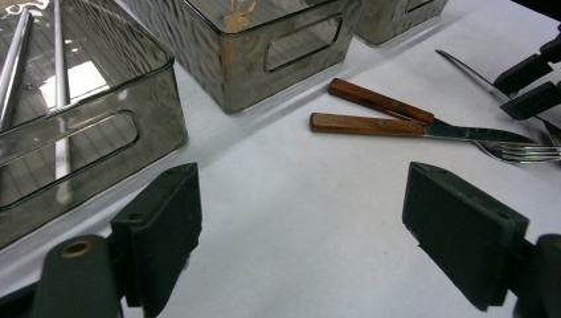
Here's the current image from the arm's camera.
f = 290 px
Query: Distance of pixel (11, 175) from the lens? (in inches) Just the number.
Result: 8
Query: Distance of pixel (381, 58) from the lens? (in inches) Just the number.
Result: 12
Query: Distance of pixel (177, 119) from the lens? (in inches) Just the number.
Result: 8
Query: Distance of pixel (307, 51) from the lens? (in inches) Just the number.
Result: 12
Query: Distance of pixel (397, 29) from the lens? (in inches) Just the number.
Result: 13
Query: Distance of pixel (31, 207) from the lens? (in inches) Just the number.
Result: 6
